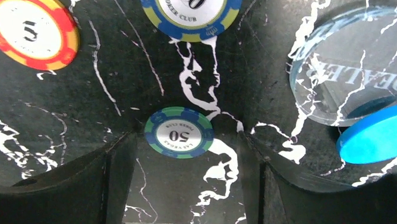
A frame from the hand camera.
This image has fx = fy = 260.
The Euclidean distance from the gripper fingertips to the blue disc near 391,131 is 10.5 cm.
